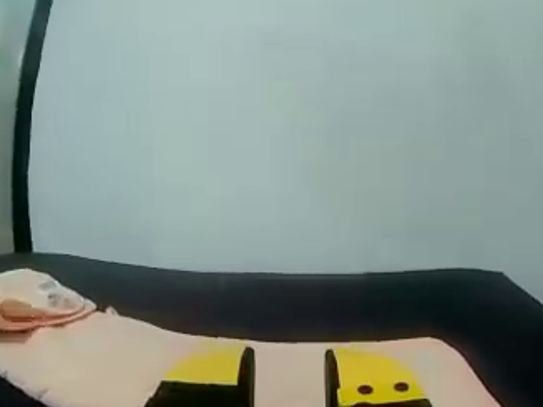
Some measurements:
1. How much farther into the scene does the towel located at 100,361 lie than the spot at pixel 414,394, in cm? Use a full sentence.
The depth of the towel located at 100,361 minus the depth of the spot at pixel 414,394 comes out to 15.4 centimetres.
2. what is distance of the plain white wall located at 430,39 to the camera
(Unit: cm) Use a full sentence.
Seen from the camera, the plain white wall located at 430,39 lies at a depth of 52.0 centimetres.
3. Say the depth of the spot at pixel 394,127. (Unit: cm) Use a full sentence.
The range from the camera to the spot at pixel 394,127 is 56.0 centimetres.
4. Can you tell me which is farther away, the spot at pixel 485,166 or the spot at pixel 161,127? Use a full sentence.
Between the spot at pixel 485,166 and the spot at pixel 161,127, the more distant from the lens is the spot at pixel 161,127.
5. Checking: how far is the spot at pixel 401,60 from my camera right now, in cm? Use a full sentence.
The depth at the spot at pixel 401,60 is 54.5 centimetres.
6. checking depth order, the spot at pixel 278,294 or the spot at pixel 20,128 nearer the camera? Use a full sentence.
Looking at the spot at pixel 278,294 and the spot at pixel 20,128, the camera sits closer to the spot at pixel 278,294.
